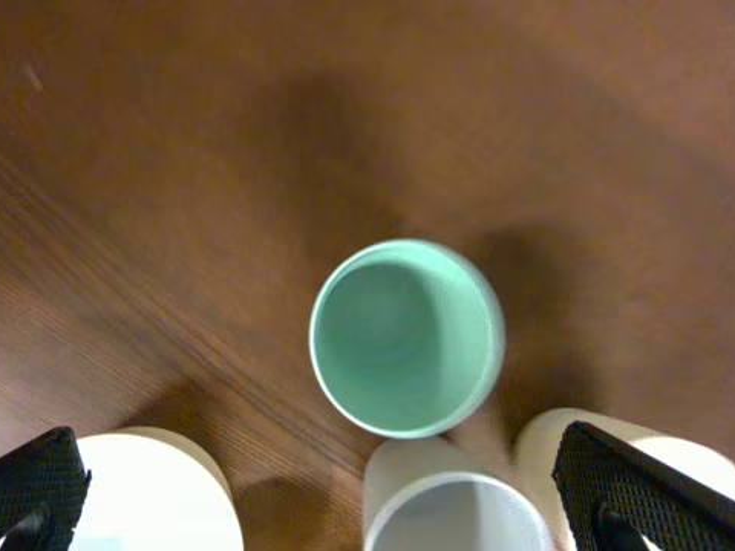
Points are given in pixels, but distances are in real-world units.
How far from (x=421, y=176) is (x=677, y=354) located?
184mm

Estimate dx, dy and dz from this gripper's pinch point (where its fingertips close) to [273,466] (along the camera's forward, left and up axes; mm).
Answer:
(183, 45, -74)

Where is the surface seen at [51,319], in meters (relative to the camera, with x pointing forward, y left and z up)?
(0.261, 0.175, -0.024)

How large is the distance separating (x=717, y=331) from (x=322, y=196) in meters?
0.246

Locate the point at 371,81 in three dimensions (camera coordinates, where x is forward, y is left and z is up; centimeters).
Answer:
(27.9, -0.2, 10.9)

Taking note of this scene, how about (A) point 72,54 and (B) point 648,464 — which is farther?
(A) point 72,54

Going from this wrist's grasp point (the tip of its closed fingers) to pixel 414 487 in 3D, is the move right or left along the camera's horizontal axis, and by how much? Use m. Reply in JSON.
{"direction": "right", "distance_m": 0.027}

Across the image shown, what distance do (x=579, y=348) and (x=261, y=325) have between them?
18.4 centimetres

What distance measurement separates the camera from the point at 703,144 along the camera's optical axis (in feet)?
0.998

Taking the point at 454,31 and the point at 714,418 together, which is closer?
the point at 454,31

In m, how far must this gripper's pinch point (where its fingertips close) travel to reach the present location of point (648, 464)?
0.054

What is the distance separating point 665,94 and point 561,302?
13.5 centimetres

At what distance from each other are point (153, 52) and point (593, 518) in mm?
287

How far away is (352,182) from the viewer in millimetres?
279

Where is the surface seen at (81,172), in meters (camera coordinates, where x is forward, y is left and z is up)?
(0.261, 0.157, 0.057)

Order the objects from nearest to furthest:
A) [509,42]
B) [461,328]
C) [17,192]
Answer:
[461,328] < [17,192] < [509,42]

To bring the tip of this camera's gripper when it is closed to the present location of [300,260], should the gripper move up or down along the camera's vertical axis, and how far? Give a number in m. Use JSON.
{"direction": "up", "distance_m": 0.042}

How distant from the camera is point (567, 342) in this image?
0.974 feet

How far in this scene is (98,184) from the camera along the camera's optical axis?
10.32 inches

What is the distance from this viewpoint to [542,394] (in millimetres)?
296

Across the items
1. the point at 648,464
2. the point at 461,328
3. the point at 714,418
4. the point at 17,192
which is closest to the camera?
the point at 648,464

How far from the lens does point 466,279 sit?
0.661 feet

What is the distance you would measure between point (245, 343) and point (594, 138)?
231mm

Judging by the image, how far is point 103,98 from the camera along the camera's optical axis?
26.1cm

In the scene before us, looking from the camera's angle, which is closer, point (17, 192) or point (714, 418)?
point (17, 192)

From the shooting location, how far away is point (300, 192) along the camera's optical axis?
0.905 feet

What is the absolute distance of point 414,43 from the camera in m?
0.282
